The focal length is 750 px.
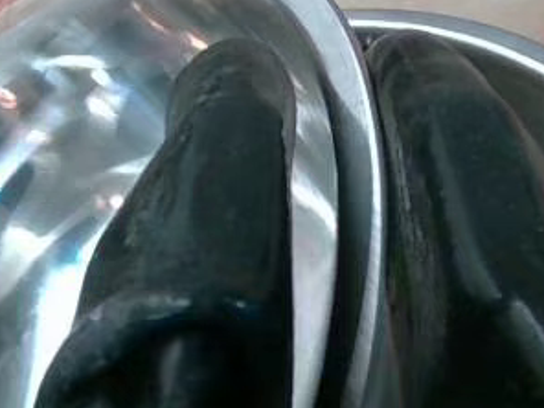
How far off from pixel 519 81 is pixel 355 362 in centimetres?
7.1

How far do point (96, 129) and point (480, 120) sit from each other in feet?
0.375

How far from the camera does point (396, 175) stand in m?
0.072

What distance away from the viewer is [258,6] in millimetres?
115

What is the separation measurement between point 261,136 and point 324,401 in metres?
0.026

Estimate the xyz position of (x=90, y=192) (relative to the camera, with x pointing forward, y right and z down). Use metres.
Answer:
(0.172, -0.041, -0.003)

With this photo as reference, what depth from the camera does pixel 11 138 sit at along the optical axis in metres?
0.170

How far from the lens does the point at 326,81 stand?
8.9 centimetres

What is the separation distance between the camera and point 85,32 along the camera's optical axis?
15.3cm

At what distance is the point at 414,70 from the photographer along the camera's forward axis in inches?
3.10

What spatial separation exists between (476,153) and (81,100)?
0.381 ft

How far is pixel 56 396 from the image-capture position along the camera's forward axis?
0.065m

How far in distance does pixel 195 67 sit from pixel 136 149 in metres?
0.081

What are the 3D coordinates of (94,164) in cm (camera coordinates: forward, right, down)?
(17.0, -4.0, -0.9)

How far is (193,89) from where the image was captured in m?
0.079

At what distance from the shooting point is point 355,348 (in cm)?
7.3

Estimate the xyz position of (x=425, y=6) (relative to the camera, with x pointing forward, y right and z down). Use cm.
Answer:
(19.9, 4.2, -5.4)
